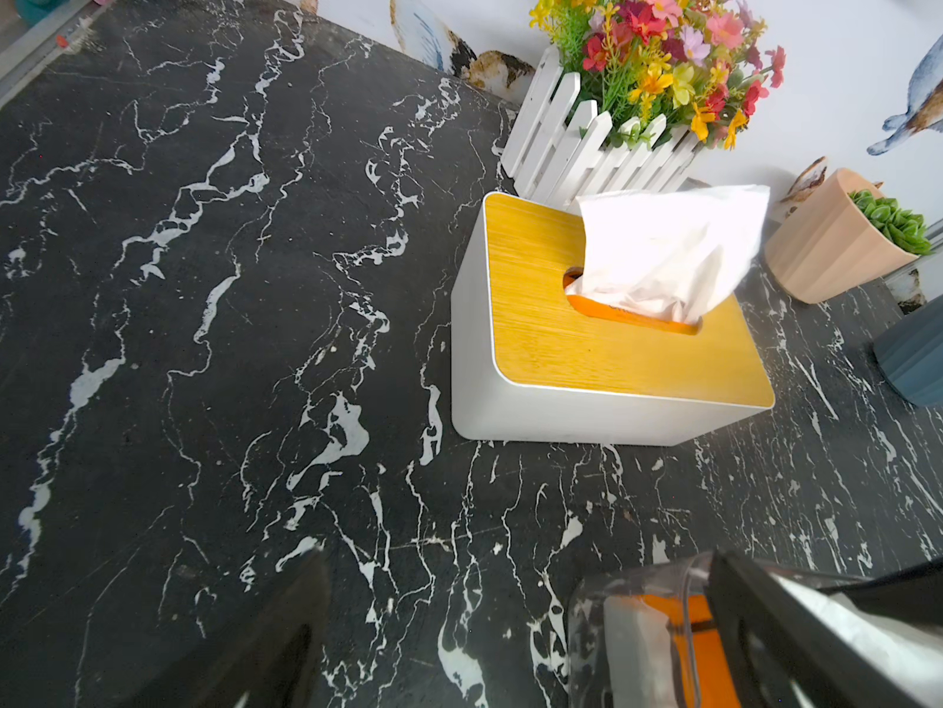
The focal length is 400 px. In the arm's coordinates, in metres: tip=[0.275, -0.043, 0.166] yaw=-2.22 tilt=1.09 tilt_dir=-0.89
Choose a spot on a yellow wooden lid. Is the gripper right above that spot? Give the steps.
Yellow wooden lid: pixel (559, 347)
Spot straight below the gripper: (406, 595)
Gap right in the picture ≈ 0.047 m
Gap up in the picture ≈ 0.107 m
Picture right, in the arm's axes = (cos(yaw), sin(yaw)) = (cos(-2.22), sin(-2.22)) = (-0.605, -0.797)
Picture up, in the arm's axes = (-sin(yaw), cos(yaw)) = (0.797, -0.605)
Move = gap right × picture right + gap up × picture up = 0.047 × (-0.605, -0.797) + 0.107 × (0.797, -0.605) = (0.057, -0.102) m
New position = tip + move = (0.275, -0.043) + (0.057, -0.102) = (0.332, -0.145) m
Length of the move = √(0.057² + (-0.102)²) = 0.117 m
Lined up (within 0.02 m)? 0.117 ≥ 0.02, so no
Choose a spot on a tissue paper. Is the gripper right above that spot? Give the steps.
Tissue paper: pixel (669, 246)
Spot straight below the gripper: (406, 595)
Gap right in the picture ≈ 0.102 m
Gap up in the picture ≈ 0.164 m
Picture right, in the arm's axes = (cos(yaw), sin(yaw)) = (cos(-2.22), sin(-2.22)) = (-0.605, -0.797)
Picture up, in the arm's axes = (-sin(yaw), cos(yaw)) = (0.797, -0.605)
Move = gap right × picture right + gap up × picture up = 0.102 × (-0.605, -0.797) + 0.164 × (0.797, -0.605) = (0.069, -0.181) m
New position = tip + move = (0.275, -0.043) + (0.069, -0.181) = (0.344, -0.224) m
Length of the move = √(0.069² + (-0.181)²) = 0.194 m
Lined up (within 0.02 m)? 0.194 ≥ 0.02, so no
